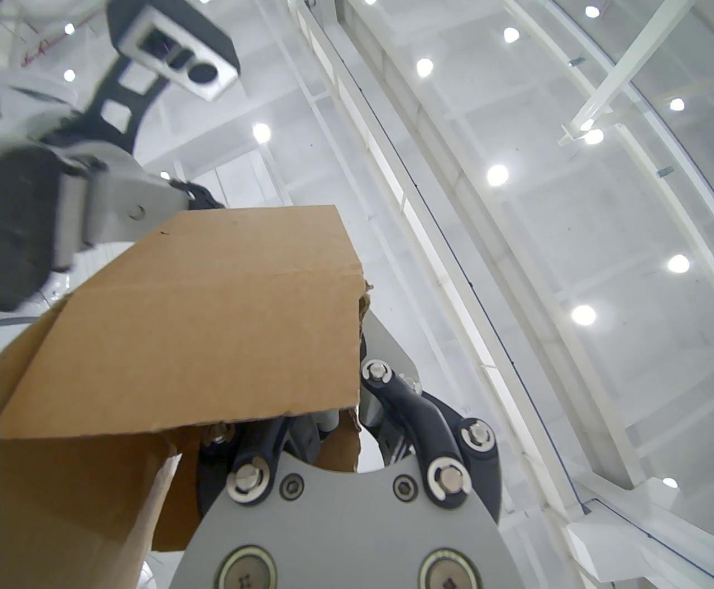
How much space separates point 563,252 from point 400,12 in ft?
14.553

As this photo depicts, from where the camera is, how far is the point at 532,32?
329.3 centimetres

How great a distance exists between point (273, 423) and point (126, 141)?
23.1cm

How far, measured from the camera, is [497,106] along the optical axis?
3534 millimetres

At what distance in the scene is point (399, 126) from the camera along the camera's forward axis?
13.226 feet

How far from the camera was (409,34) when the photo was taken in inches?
151.26

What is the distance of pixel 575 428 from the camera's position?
10.747 feet

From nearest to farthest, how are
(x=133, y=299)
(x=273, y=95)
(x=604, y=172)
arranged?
(x=133, y=299) < (x=604, y=172) < (x=273, y=95)

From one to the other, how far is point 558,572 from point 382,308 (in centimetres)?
418.5

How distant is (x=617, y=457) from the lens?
2.804 metres

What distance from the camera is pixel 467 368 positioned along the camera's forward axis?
3.693 meters

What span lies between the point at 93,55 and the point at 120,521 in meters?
7.490

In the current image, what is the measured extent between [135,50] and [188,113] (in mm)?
6186

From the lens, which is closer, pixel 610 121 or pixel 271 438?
pixel 271 438

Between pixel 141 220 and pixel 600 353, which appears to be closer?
pixel 141 220

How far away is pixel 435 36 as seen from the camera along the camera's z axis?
12.390 feet

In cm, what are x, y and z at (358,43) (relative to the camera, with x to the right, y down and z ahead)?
(19.0, -431.1, 423.4)

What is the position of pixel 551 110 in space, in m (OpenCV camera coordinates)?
(2.782, -2.598, 3.393)

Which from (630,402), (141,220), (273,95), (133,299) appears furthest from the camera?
(273,95)

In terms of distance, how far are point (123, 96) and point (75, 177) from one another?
0.339 ft

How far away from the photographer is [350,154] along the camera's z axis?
423.0cm

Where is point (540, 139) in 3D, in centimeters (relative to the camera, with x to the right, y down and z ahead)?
(257.6, -216.4, 339.6)

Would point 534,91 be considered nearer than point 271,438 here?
No
